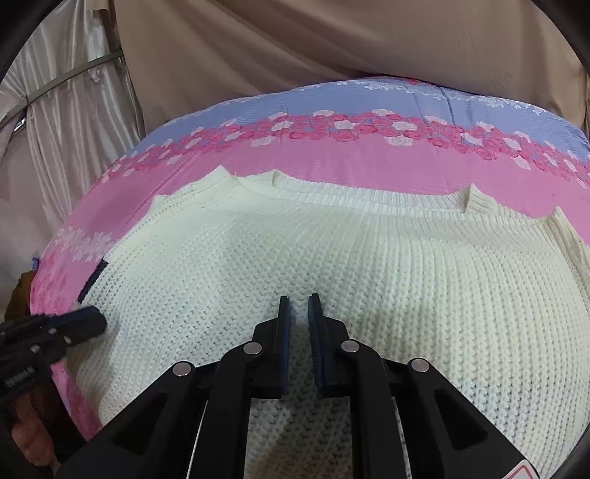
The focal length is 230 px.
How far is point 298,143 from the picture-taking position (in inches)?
11.32

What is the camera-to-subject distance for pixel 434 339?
0.276 ft

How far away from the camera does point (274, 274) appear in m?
0.127

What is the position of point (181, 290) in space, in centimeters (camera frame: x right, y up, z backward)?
(-7.5, -2.8, -13.4)

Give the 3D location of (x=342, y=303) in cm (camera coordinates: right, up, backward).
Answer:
(2.3, -2.7, -10.7)

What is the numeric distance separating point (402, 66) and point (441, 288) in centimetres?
56.8

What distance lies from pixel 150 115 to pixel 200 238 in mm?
827

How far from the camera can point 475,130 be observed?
0.245m

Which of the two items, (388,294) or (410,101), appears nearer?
(388,294)

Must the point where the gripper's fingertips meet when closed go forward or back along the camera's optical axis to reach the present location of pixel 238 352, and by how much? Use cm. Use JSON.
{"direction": "back", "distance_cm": 5.6}

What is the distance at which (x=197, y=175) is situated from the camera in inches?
11.73

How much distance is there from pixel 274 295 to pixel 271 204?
9.5 centimetres

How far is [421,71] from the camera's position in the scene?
36.5 cm

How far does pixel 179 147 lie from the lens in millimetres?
411

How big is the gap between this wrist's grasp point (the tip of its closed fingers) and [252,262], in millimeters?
40

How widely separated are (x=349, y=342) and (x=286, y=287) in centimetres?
5.2

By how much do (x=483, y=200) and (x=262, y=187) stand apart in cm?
20.3

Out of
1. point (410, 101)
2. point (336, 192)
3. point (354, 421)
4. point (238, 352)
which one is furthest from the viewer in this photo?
point (410, 101)

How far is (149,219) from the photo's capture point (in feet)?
0.628

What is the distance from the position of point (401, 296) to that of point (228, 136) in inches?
15.38

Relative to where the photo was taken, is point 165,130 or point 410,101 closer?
point 410,101

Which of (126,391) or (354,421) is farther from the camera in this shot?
(126,391)

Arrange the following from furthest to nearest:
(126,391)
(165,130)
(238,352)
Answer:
(165,130), (126,391), (238,352)

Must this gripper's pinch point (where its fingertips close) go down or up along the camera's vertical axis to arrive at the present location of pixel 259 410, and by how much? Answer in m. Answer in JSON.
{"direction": "down", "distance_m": 0.038}

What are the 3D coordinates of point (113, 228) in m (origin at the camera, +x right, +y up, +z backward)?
(-0.291, 0.030, -0.277)

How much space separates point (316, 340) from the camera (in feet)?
0.272

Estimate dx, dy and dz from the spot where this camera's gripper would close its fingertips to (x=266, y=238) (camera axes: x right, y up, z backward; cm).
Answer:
(-2.0, 4.2, -1.6)
